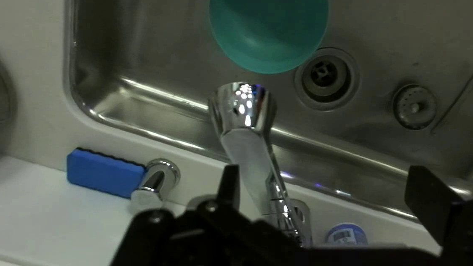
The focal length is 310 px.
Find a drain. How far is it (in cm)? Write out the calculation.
Location: (327, 75)
Opposite edges: (303, 102), (352, 57)
Span in the image = sqrt((352 - 303)**2 + (102 - 57)**2) = 67 px
Actual span ~ 11.3 cm
Depth = focal length * actual span / span in the image = 310 * 11.3 / 67 = 52.3 cm
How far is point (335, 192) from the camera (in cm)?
50.9
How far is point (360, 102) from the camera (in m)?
0.563
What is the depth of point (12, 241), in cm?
37.7
